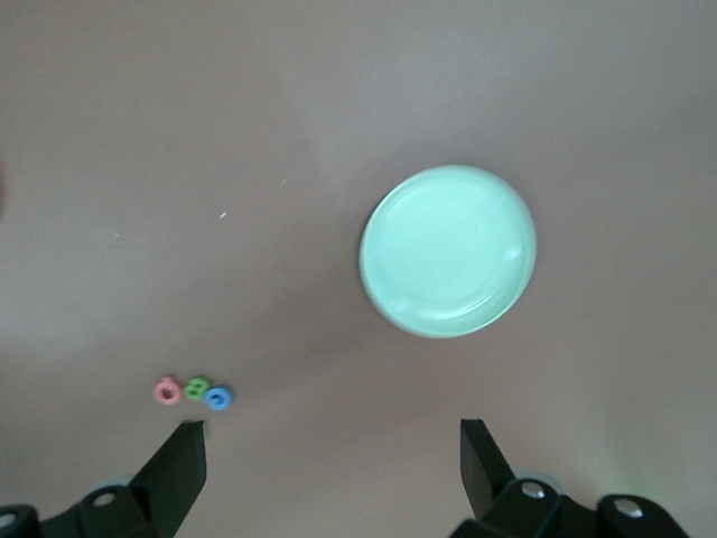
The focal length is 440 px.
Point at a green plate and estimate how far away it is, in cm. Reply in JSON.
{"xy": [446, 257], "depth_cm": 52.1}
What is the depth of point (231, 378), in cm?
56.2
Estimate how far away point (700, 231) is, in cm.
51.7
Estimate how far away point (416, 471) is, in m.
0.594
